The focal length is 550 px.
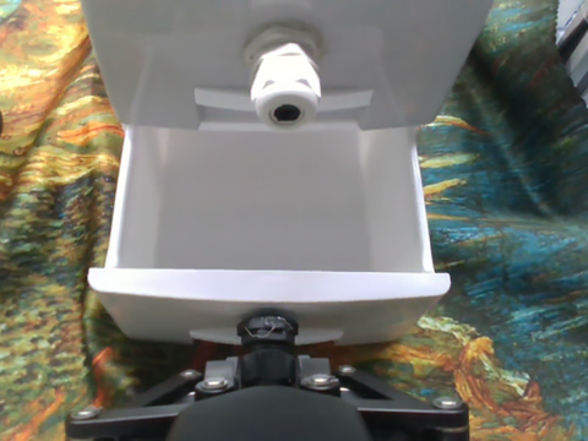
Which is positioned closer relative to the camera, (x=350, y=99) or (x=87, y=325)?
(x=350, y=99)

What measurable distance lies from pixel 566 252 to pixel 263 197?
0.191 m

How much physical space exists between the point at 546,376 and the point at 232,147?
240 millimetres

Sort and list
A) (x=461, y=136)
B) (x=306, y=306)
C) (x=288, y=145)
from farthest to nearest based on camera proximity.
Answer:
(x=461, y=136) → (x=288, y=145) → (x=306, y=306)

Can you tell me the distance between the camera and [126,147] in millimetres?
280

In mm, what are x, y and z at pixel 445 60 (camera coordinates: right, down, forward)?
(71, -75, 262)

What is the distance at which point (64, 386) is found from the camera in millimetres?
292

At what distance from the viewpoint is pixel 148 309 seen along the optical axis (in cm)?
21.1

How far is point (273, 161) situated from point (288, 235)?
55 millimetres

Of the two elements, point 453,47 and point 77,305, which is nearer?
point 453,47

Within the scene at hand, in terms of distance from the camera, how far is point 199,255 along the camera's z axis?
0.339 meters

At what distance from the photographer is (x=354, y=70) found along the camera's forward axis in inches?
10.10

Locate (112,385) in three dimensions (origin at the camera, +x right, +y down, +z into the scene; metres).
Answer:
(-0.096, 0.087, 0.290)

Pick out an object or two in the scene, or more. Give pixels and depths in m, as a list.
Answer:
- drawer (272, 221): 0.357 m

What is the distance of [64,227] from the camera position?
13.03 inches

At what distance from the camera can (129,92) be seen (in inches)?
10.21

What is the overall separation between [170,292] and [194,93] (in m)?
0.108

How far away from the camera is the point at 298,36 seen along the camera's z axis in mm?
229
